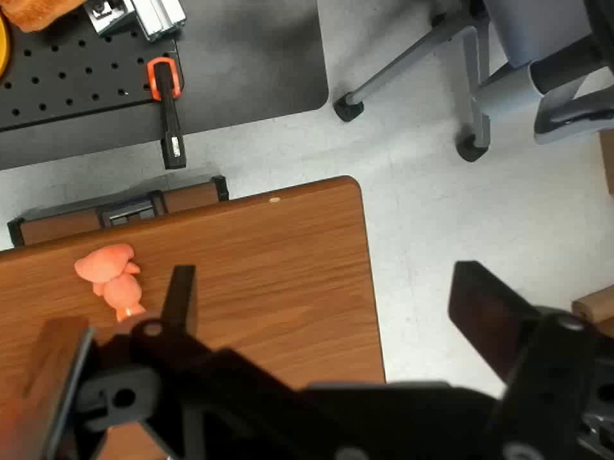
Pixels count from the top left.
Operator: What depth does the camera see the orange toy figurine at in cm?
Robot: 42
